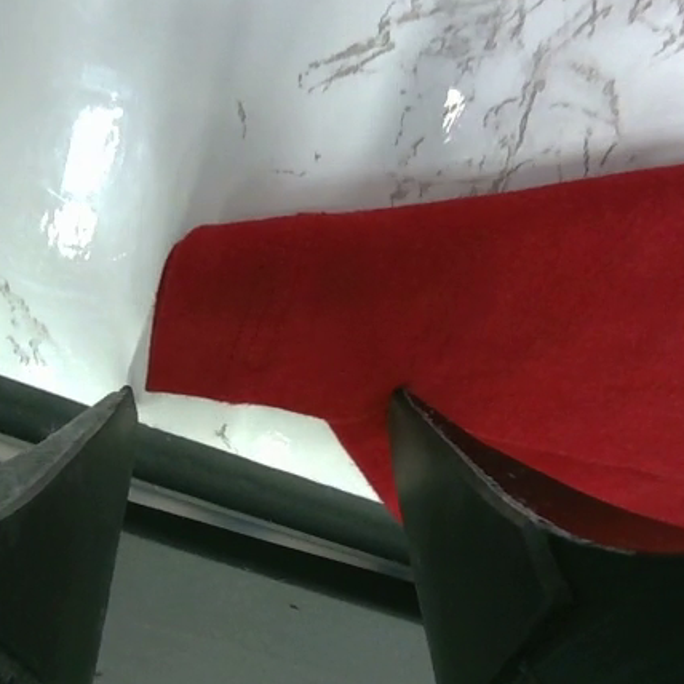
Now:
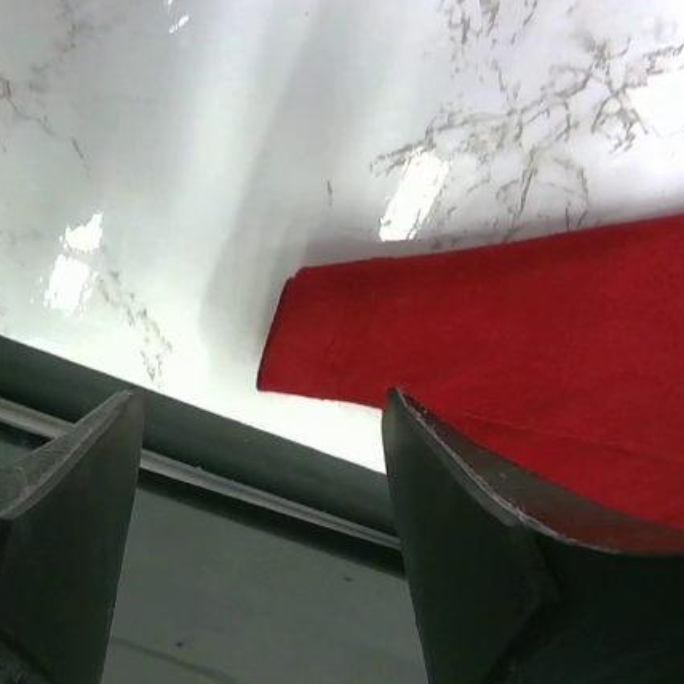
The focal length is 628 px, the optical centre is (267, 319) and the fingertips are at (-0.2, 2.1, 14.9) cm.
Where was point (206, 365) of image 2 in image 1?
[91, 355]
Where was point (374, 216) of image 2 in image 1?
[308, 153]
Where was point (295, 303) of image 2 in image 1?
[188, 276]
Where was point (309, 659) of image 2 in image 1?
out of view
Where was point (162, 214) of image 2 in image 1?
[17, 153]
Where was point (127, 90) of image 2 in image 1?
out of view
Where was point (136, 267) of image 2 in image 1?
out of view
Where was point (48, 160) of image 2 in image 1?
out of view
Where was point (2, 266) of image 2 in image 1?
out of view
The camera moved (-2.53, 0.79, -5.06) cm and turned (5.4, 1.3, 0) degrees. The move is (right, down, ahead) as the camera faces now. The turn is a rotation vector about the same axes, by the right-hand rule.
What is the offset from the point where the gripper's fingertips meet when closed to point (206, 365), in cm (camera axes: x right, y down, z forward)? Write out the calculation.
Same point in image 1: (91, 355)
Lens distortion: small
Corrected for the turn = (91, 355) rotated by (-5.4, -1.3, 0) degrees = (74, 415)
Disparity in x = 74 − 206 = -132 px
Pixels from centre = 74 − 267 = -193 px
Depth = (focal length × move right − pixels from centre × move ahead) / disparity = (628 × (-2.53) − (-193) × (-5.06)) / (-132) = (-1588.84 − 976.58) / (-132) = -2565.42 / (-132) = 19.4 cm
Right of the camera = (x − centre x) × depth / focal length = (206 − 267) × 19.4 / 628 = -1.9 cm
Down from the camera = (y − centre y) × depth / focal length = (365 − 319) × 19.4 / 628 = 1.4 cm
Offset = (right, down, depth) − fingertips = (-1.9, 1.4, 19.4) − (-0.2, 2.1, 14.9) = (-1.7, -0.7, 4.5) cm
Between the fingers? no
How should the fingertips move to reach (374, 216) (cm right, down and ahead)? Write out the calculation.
Same point in image 1: (308, 153)
Lens distortion: small
Corrected for the turn = (308, 153) rotated by (-5.4, -1.3, 0) degrees = (293, 215)
Disparity in x = 293 − 374 = -81 px
Pixels from centre = 293 − 267 = 26 px
Depth = (focal length × move right − pixels from centre × move ahead) / disparity = (628 × (-2.53) − 26 × (-5.06)) / (-81) = (-1588.84 − (-131.56)) / (-81) = -1457.28 / (-81) = 18.0 cm
Right of the camera = (x − centre x) × depth / focal length = (374 − 267) × 18.0 / 628 = 3.1 cm
Down from the camera = (y − centre y) × depth / focal length = (216 − 319) × 18.0 / 628 = -3.0 cm
Offset = (right, down, depth) − fingertips = (3.1, -3.0, 18.0) − (-0.2, 2.1, 14.9) = (3.3, -5.1, 3.1) cm
Between the fingers? no
